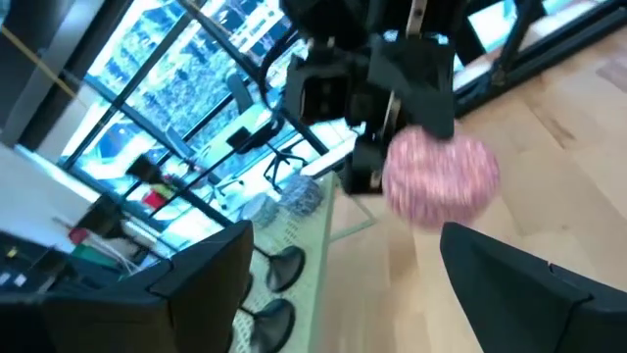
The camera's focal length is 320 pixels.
Question: Check: the small pink woven ball lies to the left of the end effector? True or false?
Answer: false

Question: What left-right shift would put the TCP in line with the stand holder at (286, 263)?
Answer: left by 5.1 cm

Question: Give the depth of the stand holder at (286, 263) relative to the camera.
Answer: 42.5 cm

